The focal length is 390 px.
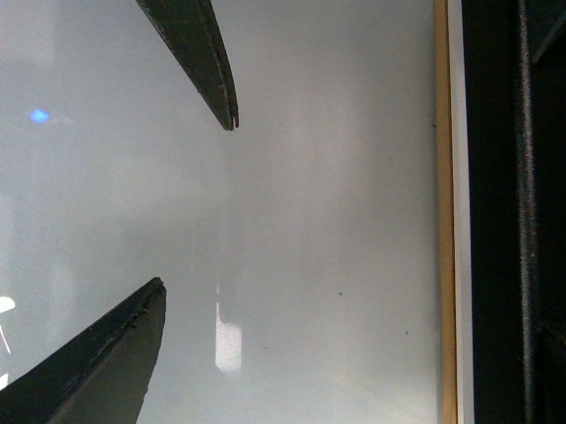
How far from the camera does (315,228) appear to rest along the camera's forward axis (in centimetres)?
24.1

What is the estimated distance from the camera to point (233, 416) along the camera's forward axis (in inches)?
8.43

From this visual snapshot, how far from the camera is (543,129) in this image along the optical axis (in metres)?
0.087

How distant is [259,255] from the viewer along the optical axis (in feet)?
0.736

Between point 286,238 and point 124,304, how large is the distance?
14.9 centimetres

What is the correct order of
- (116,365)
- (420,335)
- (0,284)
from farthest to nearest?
(420,335), (0,284), (116,365)

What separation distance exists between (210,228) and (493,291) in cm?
15.3

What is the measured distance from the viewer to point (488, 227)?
91mm

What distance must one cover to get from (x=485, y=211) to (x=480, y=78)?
32mm

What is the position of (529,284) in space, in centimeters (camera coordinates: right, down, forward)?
(5.5, 1.6, 8.5)

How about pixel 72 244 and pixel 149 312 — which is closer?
pixel 149 312

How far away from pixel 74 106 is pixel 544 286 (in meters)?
0.201

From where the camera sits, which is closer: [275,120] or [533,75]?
[533,75]

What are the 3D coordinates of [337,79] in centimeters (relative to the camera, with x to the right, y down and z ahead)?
(3.5, -8.7, 25.2)

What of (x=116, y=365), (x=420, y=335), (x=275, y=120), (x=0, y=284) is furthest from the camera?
(x=420, y=335)

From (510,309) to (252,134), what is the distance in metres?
0.169

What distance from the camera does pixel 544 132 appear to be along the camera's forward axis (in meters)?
0.087

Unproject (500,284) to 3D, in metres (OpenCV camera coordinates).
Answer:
(0.050, 0.017, 0.088)

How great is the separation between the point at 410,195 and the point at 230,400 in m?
0.176

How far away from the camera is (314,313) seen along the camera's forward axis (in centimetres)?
23.8

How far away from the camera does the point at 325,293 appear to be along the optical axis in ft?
0.792

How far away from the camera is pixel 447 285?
0.271 meters
